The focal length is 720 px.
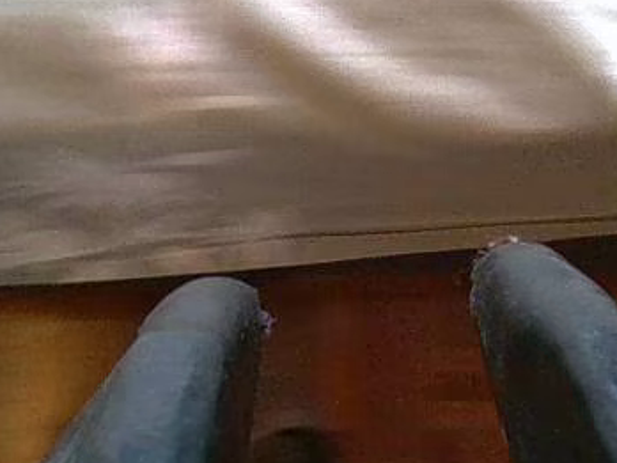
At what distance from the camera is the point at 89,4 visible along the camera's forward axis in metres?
0.279

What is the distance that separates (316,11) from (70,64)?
101 millimetres

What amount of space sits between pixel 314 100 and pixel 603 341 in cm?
24.0

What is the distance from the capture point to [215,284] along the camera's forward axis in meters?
0.094

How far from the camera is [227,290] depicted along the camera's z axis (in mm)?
93

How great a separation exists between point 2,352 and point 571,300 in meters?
0.902

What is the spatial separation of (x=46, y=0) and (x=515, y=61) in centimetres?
18.1

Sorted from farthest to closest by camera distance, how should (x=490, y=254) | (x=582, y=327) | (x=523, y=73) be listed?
(x=523, y=73) → (x=490, y=254) → (x=582, y=327)

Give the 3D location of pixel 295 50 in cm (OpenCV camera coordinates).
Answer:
(-0.5, -7.0, 28.1)

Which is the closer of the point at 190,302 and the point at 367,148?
the point at 190,302

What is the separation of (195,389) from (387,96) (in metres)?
0.239

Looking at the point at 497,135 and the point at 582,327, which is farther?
the point at 497,135

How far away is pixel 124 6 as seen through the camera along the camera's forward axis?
0.278 metres

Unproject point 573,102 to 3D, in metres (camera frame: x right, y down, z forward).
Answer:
(0.107, -0.052, 0.284)

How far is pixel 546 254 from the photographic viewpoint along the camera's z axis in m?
0.090

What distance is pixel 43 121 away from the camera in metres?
0.312

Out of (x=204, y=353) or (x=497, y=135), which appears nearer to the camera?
(x=204, y=353)

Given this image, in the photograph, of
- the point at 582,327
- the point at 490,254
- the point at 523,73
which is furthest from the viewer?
the point at 523,73

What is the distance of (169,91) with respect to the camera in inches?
11.72

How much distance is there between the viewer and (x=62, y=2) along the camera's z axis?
0.918 ft

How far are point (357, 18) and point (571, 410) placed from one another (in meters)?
0.233

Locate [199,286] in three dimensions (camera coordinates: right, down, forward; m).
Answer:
(-0.014, 0.007, 0.093)

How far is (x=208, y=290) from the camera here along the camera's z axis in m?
0.091
